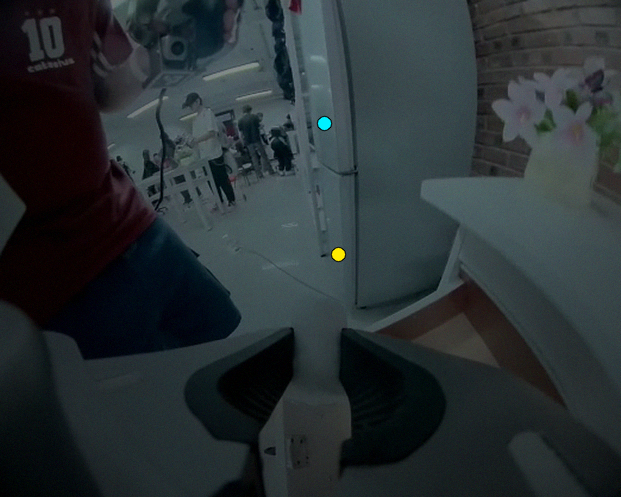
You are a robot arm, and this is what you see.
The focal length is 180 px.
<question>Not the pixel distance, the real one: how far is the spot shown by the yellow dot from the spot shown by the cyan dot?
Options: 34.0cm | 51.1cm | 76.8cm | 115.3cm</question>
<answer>51.1cm</answer>
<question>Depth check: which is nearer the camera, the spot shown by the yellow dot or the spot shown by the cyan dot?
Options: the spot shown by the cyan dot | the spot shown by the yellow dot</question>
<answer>the spot shown by the cyan dot</answer>
